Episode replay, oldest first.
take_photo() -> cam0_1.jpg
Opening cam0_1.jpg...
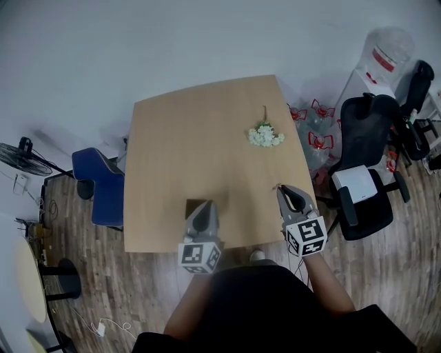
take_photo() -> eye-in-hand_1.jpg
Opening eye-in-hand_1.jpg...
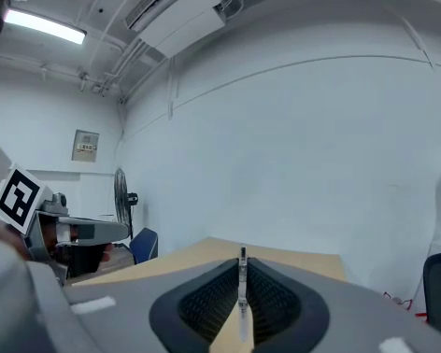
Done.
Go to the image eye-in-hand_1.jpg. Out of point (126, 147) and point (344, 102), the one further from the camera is point (126, 147).
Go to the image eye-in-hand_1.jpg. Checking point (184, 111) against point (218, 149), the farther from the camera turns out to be point (184, 111).
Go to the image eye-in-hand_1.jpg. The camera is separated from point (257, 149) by 0.957 metres.
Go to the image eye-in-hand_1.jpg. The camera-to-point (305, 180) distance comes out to 0.753 metres.
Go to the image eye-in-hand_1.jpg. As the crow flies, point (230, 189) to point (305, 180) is 0.537 metres.
